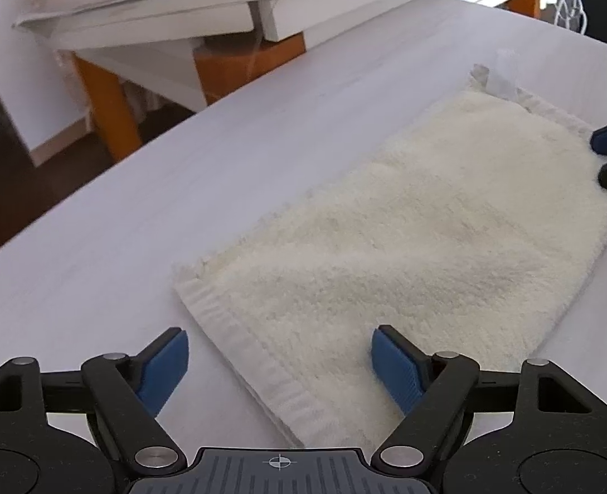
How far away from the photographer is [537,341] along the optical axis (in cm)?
15.4

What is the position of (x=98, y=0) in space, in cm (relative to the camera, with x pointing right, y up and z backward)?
(-21.3, 25.8, -34.3)

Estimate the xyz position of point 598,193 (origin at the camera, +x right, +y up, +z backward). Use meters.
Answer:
(0.177, 0.030, -0.202)

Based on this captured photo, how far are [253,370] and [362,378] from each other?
0.045 metres

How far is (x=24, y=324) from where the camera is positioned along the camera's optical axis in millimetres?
202

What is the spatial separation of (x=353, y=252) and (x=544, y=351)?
102mm

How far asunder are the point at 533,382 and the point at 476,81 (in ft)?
0.908

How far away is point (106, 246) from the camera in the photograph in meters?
0.237

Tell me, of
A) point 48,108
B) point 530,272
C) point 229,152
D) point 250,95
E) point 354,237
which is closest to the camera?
point 530,272

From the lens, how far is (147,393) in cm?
10.8

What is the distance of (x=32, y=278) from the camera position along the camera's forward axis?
8.89 inches

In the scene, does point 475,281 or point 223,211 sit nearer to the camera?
point 475,281

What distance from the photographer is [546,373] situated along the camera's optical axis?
82mm

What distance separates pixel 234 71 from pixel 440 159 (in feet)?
0.731

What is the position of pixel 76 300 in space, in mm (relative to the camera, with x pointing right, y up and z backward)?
(-128, -31, -210)

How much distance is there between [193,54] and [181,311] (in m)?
0.291

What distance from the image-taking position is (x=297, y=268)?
7.82 inches

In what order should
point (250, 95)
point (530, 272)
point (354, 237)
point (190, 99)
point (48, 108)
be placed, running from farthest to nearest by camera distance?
point (48, 108)
point (190, 99)
point (250, 95)
point (354, 237)
point (530, 272)

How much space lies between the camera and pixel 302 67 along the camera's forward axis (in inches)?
14.14

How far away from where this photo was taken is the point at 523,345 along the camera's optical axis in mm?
154

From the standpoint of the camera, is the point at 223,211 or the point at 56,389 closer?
the point at 56,389

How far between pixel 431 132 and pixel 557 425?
0.223 meters

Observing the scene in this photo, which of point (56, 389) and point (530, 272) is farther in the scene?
point (530, 272)
